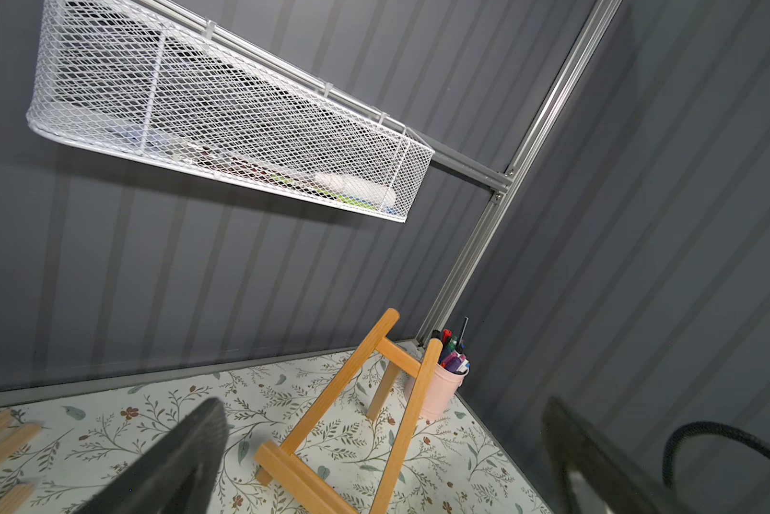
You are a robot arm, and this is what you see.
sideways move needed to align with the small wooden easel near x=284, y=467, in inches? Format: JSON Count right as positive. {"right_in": -4.7}
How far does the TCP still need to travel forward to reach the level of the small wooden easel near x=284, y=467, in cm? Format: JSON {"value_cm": 16.9}
